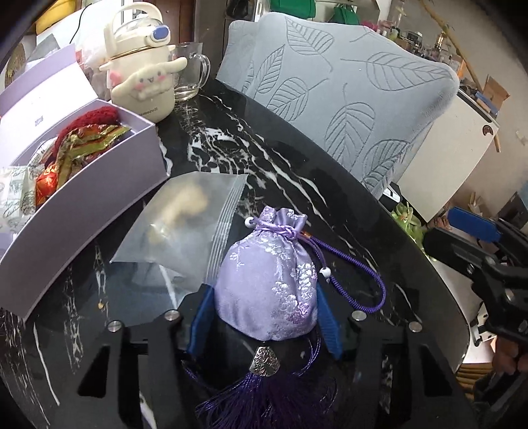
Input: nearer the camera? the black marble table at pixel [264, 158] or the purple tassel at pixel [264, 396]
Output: The purple tassel
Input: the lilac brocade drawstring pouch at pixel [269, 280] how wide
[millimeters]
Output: Approximately 54 millimeters
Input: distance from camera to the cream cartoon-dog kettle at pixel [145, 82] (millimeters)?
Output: Approximately 162 millimeters
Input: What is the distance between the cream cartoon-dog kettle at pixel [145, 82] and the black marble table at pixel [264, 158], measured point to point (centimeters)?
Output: Approximately 17 centimeters
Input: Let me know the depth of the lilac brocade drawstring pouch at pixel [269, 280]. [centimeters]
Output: Approximately 10 centimeters
